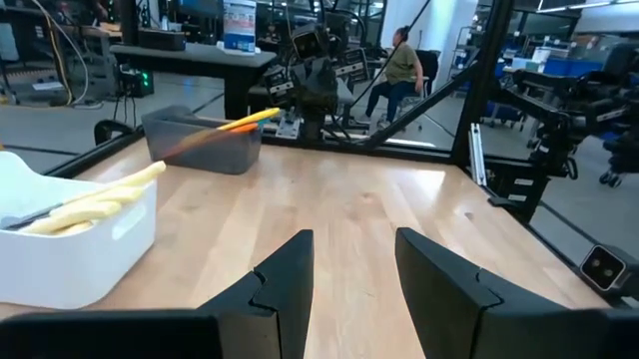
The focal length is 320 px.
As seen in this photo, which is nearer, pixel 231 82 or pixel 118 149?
pixel 118 149

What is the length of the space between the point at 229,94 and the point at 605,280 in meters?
1.006

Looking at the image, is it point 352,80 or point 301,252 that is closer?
point 301,252

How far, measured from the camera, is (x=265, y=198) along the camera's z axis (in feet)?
1.653

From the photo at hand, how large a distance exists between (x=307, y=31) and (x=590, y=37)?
5.289 meters

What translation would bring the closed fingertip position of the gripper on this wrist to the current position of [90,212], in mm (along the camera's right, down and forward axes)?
(-192, 5, 142)

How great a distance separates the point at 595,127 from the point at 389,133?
0.454m

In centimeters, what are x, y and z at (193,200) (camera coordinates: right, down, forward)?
(-18.8, 2.7, 47.1)

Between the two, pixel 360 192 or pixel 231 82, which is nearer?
pixel 360 192

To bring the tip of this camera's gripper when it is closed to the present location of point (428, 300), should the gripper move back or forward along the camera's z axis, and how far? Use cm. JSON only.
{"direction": "back", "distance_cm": 3.0}

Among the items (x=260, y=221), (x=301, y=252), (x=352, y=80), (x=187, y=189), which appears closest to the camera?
(x=301, y=252)

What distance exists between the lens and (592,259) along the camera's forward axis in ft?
1.284

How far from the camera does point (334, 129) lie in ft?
2.483

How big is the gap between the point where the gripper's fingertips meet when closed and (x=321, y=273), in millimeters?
261

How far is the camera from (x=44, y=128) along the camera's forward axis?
2.992 m

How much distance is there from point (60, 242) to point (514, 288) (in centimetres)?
29.7

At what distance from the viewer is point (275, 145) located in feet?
2.432

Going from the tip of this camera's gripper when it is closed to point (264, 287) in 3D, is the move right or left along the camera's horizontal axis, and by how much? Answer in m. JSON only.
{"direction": "left", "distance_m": 0.022}

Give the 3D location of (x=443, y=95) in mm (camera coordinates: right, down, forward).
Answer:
(266, -191, 704)

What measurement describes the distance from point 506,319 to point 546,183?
0.893 meters

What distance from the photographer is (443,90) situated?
0.701m

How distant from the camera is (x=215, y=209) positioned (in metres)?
0.455

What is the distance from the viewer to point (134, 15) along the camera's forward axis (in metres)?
0.979

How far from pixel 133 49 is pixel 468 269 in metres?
1.194

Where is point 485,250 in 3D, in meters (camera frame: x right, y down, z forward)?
(0.223, 0.093, 0.437)

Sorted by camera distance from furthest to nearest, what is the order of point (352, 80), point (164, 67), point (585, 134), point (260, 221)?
point (164, 67)
point (585, 134)
point (352, 80)
point (260, 221)

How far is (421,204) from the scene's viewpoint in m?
0.546
